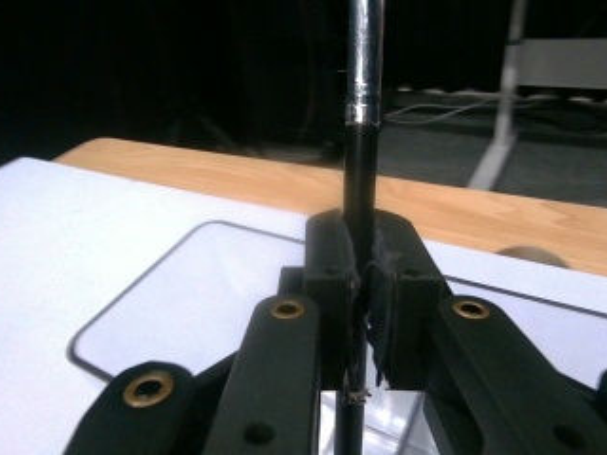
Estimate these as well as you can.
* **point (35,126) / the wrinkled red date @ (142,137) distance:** wrinkled red date not visible
* **thin dark rod (x, y):** (363,171)
